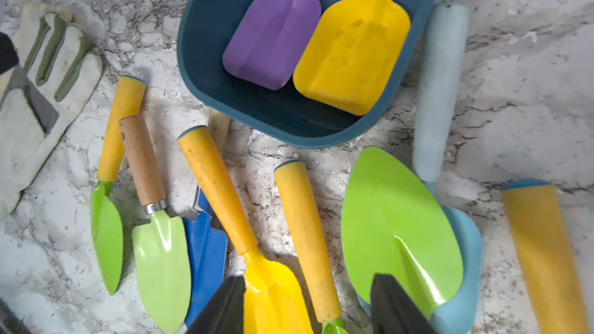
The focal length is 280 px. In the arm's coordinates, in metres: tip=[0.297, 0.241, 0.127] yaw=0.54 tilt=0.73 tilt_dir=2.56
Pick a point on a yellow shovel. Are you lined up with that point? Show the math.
Yellow shovel: at (277, 331)
Going straight down, the gripper lands at: (358, 242)
Error right in the picture ≈ -0.066 m
Error up in the picture ≈ -0.067 m
Picture right, in the arm's axes = (cos(yaw), sin(yaw)) = (cos(0.54), sin(0.54)) = (0.858, 0.514)
Picture up, in the arm's axes = (-sin(yaw), cos(yaw)) = (-0.514, 0.858)
Move = error right × picture right + error up × picture up = -0.066 × (0.858, 0.514) + (-0.067) × (-0.514, 0.858) = (-0.022, -0.091) m
Goal = tip + move = (0.297, 0.241) + (-0.022, -0.091) = (0.275, 0.150) m
Distance to move = √((-0.022)² + (-0.091)²) = 0.094 m
Lined up (within 0.02 m)? 0.094 ≥ 0.02, so no
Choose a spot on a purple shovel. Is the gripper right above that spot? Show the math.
Purple shovel: at (271, 36)
Going straight down, the gripper lands at: (358, 242)
Error right in the picture ≈ -0.069 m
Error up in the picture ≈ 0.153 m
Picture right, in the arm's axes = (cos(yaw), sin(yaw)) = (cos(0.54), sin(0.54)) = (0.858, 0.514)
Picture up, in the arm's axes = (-sin(yaw), cos(yaw)) = (-0.514, 0.858)
Move = error right × picture right + error up × picture up = -0.069 × (0.858, 0.514) + 0.153 × (-0.514, 0.858) = (-0.138, 0.096) m
Goal = tip + move = (0.297, 0.241) + (-0.138, 0.096) = (0.159, 0.337) m
Distance to move = √((-0.138)² + 0.096²) = 0.168 m
Lined up (within 0.02 m)? 0.168 ≥ 0.02, so no
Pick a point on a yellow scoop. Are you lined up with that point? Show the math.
Yellow scoop: at (345, 68)
Going straight down, the gripper lands at: (358, 242)
Error right in the picture ≈ -0.006 m
Error up in the picture ≈ 0.117 m
Picture right, in the arm's axes = (cos(yaw), sin(yaw)) = (cos(0.54), sin(0.54)) = (0.858, 0.514)
Picture up, in the arm's axes = (-sin(yaw), cos(yaw)) = (-0.514, 0.858)
Move = error right × picture right + error up × picture up = -0.006 × (0.858, 0.514) + 0.117 × (-0.514, 0.858) = (-0.065, 0.097) m
Goal = tip + move = (0.297, 0.241) + (-0.065, 0.097) = (0.232, 0.338) m
Distance to move = √((-0.065)² + 0.097²) = 0.117 m
Lined up (within 0.02 m)? 0.117 ≥ 0.02, so no
